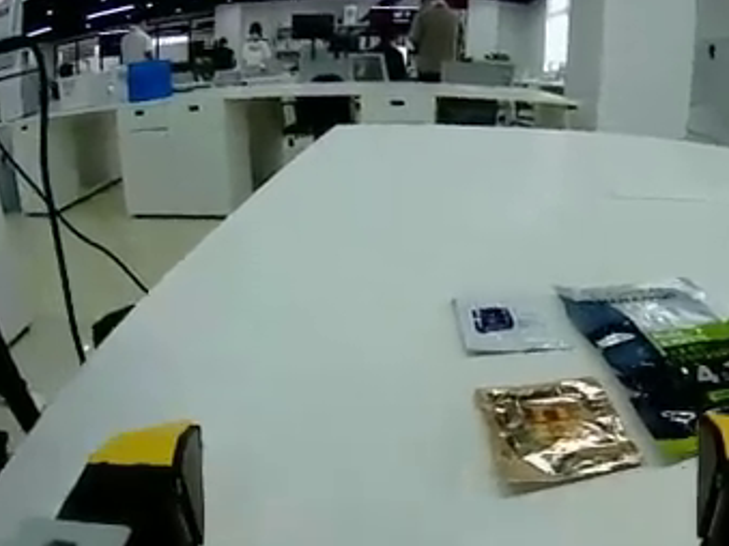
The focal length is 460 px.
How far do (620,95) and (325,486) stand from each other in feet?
8.913

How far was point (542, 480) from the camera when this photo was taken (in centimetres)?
15.5

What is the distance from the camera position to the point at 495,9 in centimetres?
431.2

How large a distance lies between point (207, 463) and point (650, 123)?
2.840 m

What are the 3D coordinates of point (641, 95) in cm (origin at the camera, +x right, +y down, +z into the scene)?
(160.0, -101.9, 214.1)

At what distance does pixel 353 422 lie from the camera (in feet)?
0.648

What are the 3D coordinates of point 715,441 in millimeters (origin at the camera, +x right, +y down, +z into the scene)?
(75, 41, 74)

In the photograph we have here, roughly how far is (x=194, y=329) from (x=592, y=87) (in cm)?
271.6

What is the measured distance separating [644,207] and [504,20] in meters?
4.905

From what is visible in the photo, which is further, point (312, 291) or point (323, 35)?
point (323, 35)

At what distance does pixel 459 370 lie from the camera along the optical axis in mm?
226

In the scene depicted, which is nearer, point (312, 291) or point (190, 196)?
point (312, 291)

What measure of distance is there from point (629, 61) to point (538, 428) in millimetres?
2681

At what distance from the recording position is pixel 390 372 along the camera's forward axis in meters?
0.228

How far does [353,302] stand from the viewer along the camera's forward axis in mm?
294

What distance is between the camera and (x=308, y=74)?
3.307 meters

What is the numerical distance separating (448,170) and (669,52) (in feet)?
7.985

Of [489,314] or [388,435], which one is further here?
[489,314]

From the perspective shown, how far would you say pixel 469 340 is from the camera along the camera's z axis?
0.814 feet

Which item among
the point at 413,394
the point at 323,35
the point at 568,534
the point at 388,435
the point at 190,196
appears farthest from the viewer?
the point at 323,35

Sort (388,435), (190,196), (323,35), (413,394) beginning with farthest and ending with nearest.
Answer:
1. (323,35)
2. (190,196)
3. (413,394)
4. (388,435)

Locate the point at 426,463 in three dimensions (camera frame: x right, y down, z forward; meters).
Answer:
(0.023, 0.078, 0.173)

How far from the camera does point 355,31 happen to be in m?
4.284
